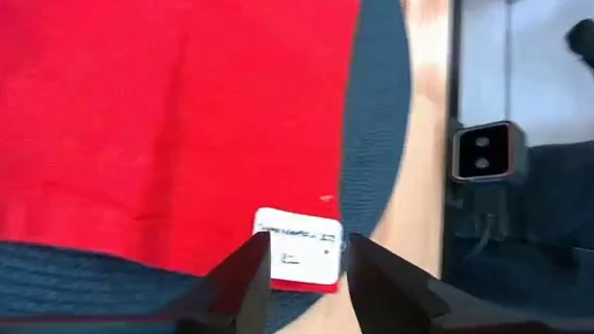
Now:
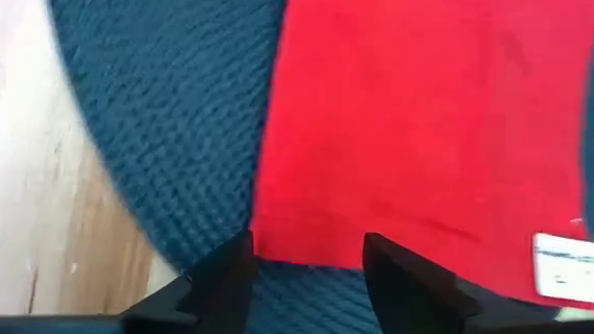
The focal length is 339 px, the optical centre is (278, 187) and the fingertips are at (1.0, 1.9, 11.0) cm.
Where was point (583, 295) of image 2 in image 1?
[317, 277]
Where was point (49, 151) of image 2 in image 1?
out of view
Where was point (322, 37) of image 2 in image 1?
out of view
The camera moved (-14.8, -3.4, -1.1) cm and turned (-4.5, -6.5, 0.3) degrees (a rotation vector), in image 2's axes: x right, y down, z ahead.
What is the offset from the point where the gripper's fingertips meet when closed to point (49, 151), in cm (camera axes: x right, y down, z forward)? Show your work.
Same point in image 1: out of view, so can't triangulate
Estimated depth ≈ 9.3 cm
Right of the camera = (x − centre x) × depth / focal length = (49 − 278) × 9.3 / 339 = -6.3 cm
Down from the camera = (y − centre y) × depth / focal length = (151 − 187) × 9.3 / 339 = -1.0 cm
Offset = (right, down, depth) − fingertips = (-6.3, -1.0, 9.3) − (1.0, 1.9, 11.0) = (-7.3, -2.9, -1.7) cm
Would closing now pinch that exact spot? no
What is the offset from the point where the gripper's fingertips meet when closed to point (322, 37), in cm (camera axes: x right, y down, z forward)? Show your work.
Same point in image 1: out of view, so can't triangulate
Estimated depth ≈ 13.3 cm
Right of the camera = (x − centre x) × depth / focal length = (322 − 278) × 13.3 / 339 = 1.7 cm
Down from the camera = (y − centre y) × depth / focal length = (37 − 187) × 13.3 / 339 = -5.9 cm
Offset = (right, down, depth) − fingertips = (1.7, -5.9, 13.3) − (1.0, 1.9, 11.0) = (0.7, -7.8, 2.3) cm
Would closing now pinch that exact spot? no
